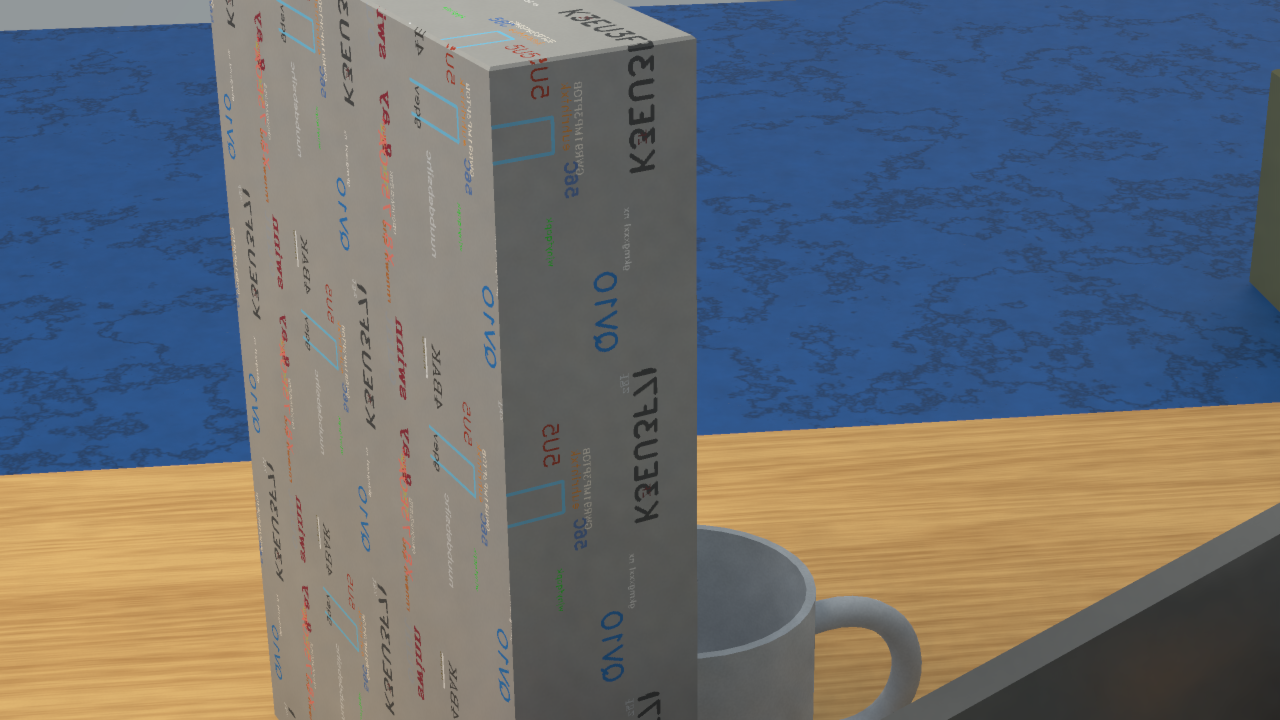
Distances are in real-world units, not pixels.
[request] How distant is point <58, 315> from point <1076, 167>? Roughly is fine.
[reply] 175 cm or so.
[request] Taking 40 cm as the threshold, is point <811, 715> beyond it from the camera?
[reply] Yes.
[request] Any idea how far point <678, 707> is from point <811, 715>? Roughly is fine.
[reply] Looks like 12 cm.
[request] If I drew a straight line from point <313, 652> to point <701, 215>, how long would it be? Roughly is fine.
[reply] It's about 293 cm.
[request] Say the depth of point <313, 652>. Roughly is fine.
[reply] Point <313, 652> sits about 71 cm away.
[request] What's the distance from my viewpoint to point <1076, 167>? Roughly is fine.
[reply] The camera is 382 cm from point <1076, 167>.
